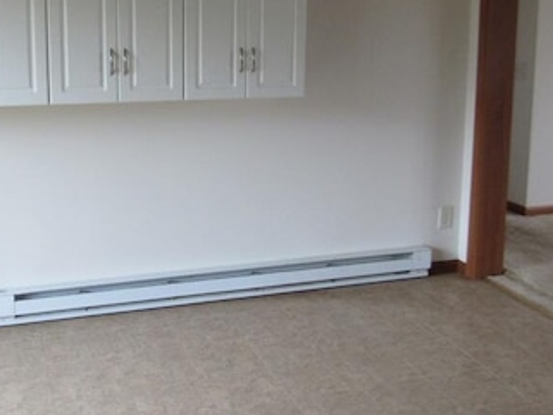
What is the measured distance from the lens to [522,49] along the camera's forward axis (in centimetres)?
551

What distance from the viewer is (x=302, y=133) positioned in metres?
4.01

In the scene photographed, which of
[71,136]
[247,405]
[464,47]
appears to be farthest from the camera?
[464,47]

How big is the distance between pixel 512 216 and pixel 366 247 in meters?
1.91

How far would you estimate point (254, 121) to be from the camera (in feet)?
12.8

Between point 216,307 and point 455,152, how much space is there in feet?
5.51

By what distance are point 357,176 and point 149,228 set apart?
1213 millimetres

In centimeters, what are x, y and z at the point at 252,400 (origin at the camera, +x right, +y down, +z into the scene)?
(-10, 77, 306)

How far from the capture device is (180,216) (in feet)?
12.7

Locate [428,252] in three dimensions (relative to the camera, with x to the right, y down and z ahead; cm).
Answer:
(88, 25, 437)

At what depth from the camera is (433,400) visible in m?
3.10

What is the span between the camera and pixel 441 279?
4413mm

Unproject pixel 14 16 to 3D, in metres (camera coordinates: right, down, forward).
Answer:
(-1.13, -0.82, 3.07)

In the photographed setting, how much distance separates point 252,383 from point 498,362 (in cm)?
112

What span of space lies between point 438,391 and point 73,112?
2.10 m

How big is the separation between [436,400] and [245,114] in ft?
5.54

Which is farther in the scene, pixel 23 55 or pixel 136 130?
pixel 136 130

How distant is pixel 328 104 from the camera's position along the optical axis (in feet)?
13.2

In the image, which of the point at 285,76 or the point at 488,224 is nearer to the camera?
the point at 285,76

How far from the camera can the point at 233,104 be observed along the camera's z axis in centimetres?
381

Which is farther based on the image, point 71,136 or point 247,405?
point 71,136

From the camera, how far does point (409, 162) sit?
14.1 ft

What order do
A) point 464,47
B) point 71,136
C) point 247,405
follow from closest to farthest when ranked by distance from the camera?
point 247,405, point 71,136, point 464,47
